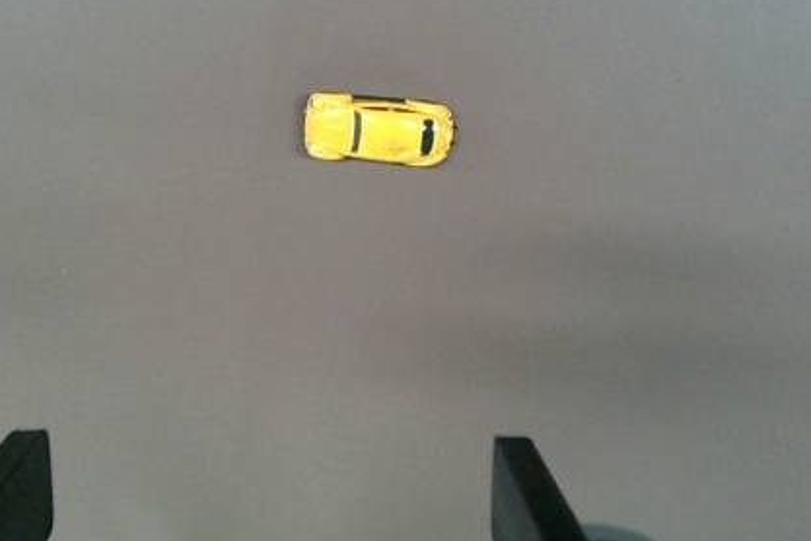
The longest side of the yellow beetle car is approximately 4 inches.
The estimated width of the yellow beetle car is 2 inches.
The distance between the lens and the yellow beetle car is 20 inches.
